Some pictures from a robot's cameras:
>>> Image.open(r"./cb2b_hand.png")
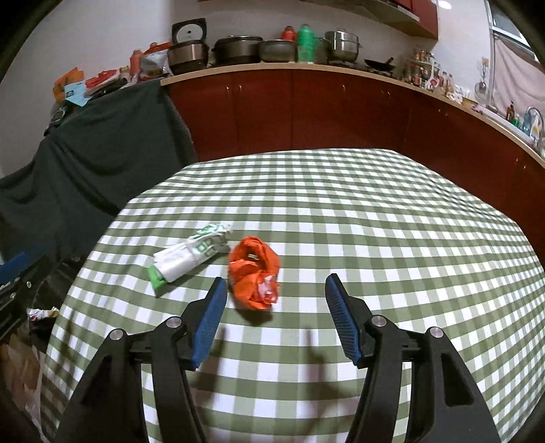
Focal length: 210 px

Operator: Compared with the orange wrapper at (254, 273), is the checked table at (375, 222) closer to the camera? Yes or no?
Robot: no
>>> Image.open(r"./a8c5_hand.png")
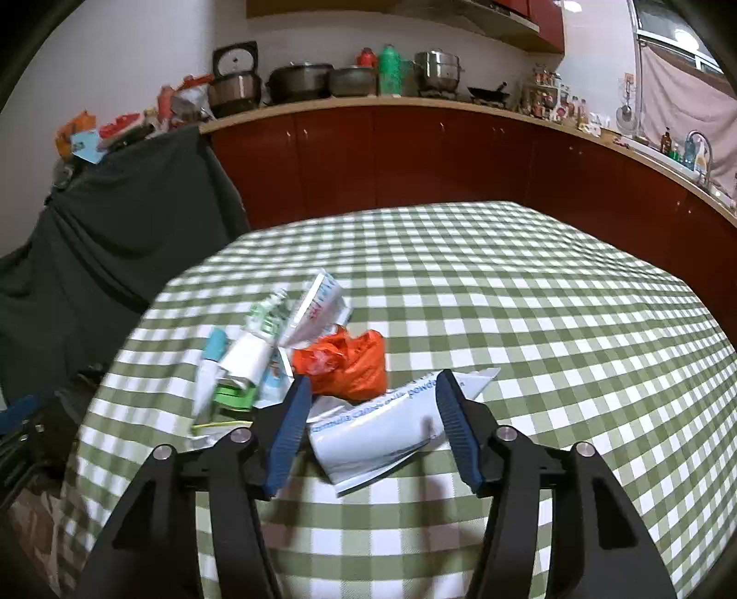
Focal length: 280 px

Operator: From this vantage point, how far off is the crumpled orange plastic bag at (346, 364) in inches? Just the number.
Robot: 5.7
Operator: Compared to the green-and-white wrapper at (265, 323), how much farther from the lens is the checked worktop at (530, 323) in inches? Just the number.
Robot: 1.2
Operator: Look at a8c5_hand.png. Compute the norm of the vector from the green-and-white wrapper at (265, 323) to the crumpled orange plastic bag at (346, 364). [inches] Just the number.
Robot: 2.7
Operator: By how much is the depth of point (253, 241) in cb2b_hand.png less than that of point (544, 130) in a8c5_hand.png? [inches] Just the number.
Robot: 42.5
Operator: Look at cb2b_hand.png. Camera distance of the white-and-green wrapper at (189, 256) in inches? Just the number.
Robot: 6.6
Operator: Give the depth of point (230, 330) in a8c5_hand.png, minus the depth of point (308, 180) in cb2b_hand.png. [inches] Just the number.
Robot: -4.6
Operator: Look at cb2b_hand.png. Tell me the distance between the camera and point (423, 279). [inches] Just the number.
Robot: 6.7
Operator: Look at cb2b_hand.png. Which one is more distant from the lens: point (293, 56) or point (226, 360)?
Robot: point (293, 56)
